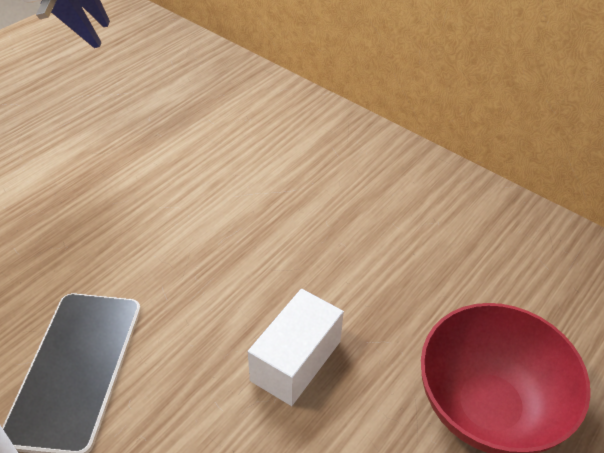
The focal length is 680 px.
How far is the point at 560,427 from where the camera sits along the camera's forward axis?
51.4 centimetres

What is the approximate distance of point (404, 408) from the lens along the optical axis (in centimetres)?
55.5

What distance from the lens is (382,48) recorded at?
2.496 feet

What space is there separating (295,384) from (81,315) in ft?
0.669

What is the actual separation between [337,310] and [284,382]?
75 millimetres

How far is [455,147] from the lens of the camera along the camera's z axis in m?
0.773

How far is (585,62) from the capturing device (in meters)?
0.612

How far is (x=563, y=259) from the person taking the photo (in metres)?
0.670

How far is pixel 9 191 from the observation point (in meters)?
0.721

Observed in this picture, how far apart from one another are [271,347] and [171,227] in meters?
0.207

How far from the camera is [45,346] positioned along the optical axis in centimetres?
58.4

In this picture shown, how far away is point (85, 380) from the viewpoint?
1.843 feet

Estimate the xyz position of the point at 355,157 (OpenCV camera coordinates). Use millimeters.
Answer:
(61, -78, 770)

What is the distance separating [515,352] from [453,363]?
55mm

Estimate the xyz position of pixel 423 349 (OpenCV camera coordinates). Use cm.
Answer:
(9.7, 9.8, 53.3)

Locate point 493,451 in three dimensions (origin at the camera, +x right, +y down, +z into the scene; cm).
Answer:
(13.9, 16.4, 48.4)
